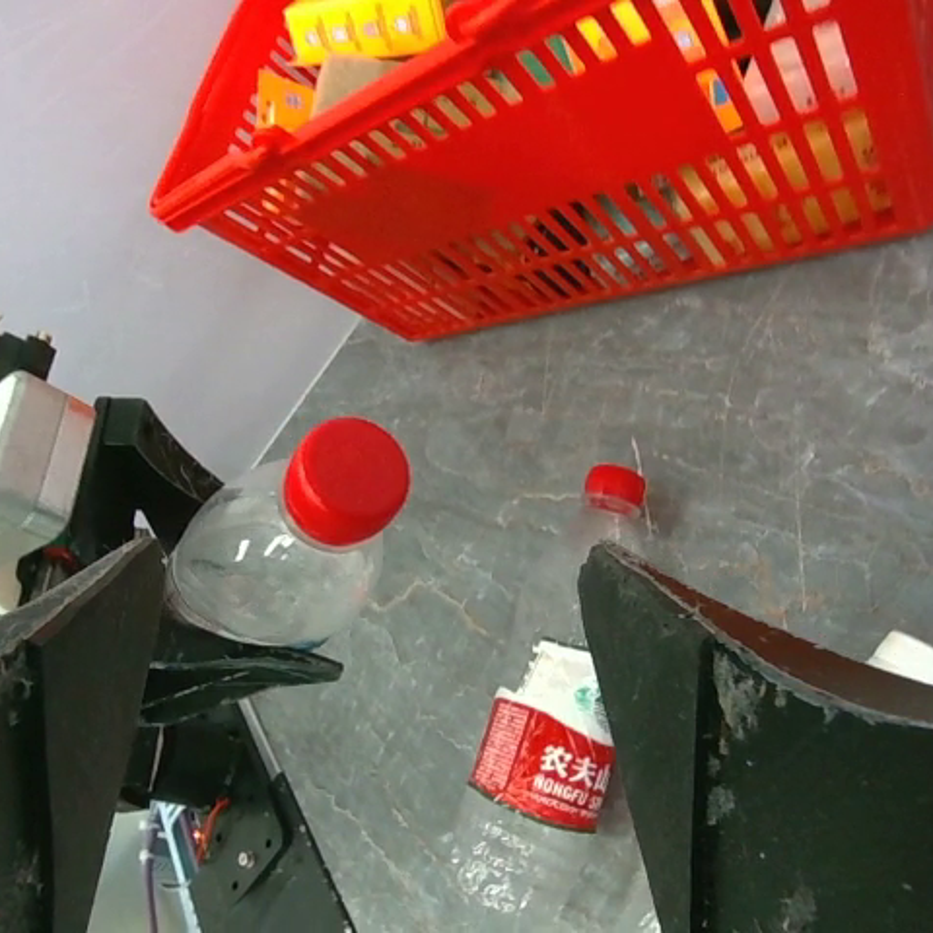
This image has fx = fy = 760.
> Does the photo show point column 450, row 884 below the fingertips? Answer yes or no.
Yes.
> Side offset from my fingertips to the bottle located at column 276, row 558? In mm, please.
Left by 29mm.
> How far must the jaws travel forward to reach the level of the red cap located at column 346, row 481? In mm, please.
About 40mm.
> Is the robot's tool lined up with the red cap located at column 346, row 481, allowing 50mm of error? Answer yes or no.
Yes.
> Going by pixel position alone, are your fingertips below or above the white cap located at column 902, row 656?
Above.
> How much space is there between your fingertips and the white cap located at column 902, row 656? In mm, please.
About 241mm.
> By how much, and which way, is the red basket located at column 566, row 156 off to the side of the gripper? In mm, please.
Right by 100mm.
